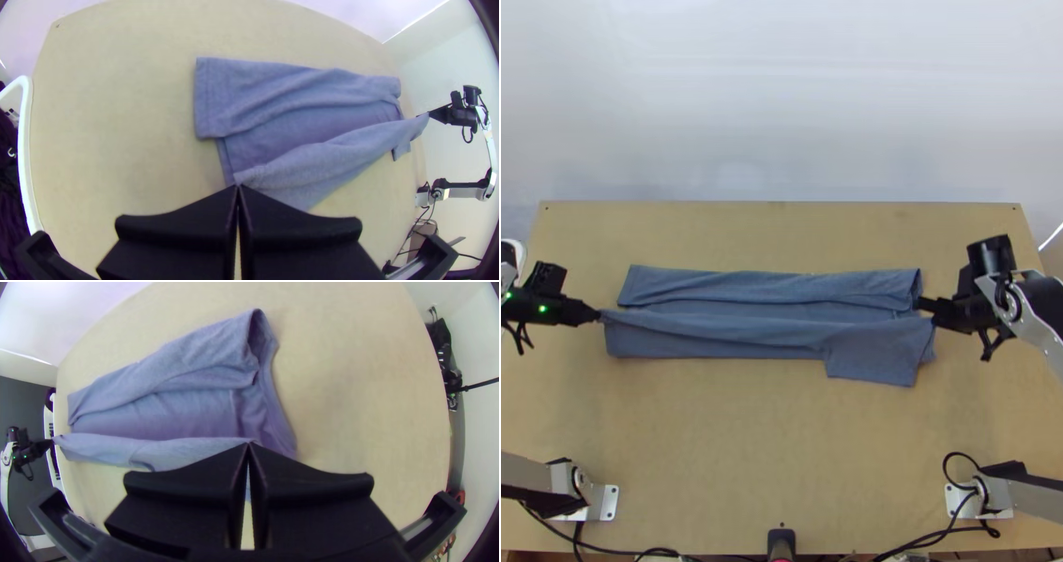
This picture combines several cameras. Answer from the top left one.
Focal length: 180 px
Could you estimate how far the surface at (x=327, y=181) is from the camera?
I'd say 23cm.

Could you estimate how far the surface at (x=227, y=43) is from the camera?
I'd say 24cm.

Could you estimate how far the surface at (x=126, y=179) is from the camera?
I'd say 15cm.

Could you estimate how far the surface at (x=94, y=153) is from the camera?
I'd say 14cm.

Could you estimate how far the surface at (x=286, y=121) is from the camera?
I'd say 24cm.

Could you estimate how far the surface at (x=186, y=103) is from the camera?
I'd say 19cm.

